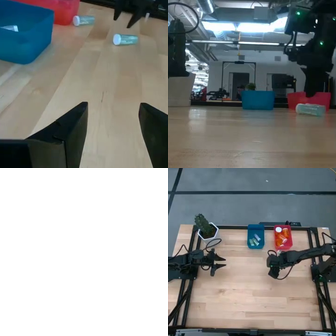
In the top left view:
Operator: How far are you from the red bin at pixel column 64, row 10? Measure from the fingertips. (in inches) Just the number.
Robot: 15.4
